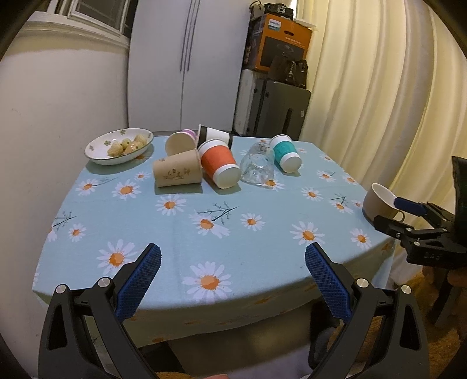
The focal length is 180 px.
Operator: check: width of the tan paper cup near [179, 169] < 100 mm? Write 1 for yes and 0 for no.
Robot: 1
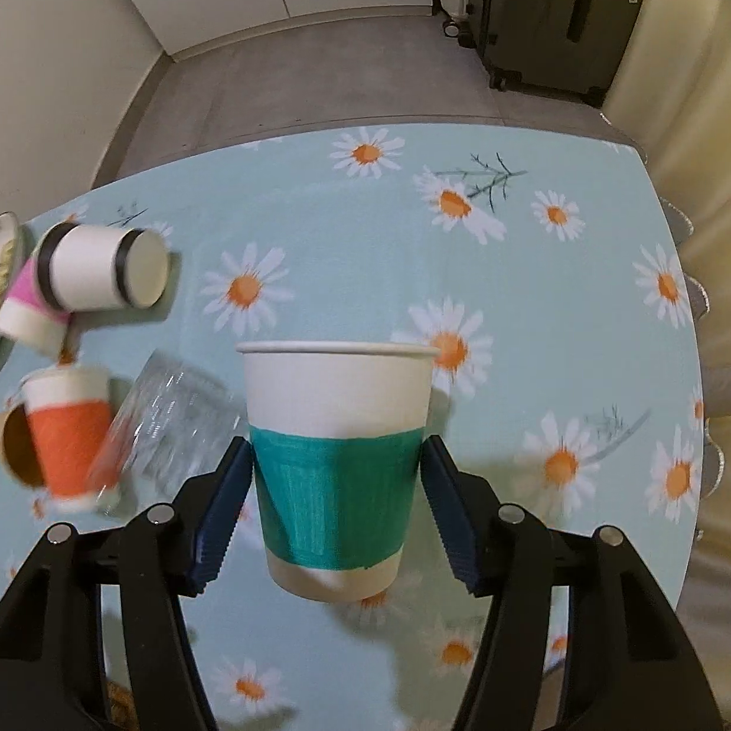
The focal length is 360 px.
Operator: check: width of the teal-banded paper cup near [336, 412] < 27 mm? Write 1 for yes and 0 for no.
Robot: 0
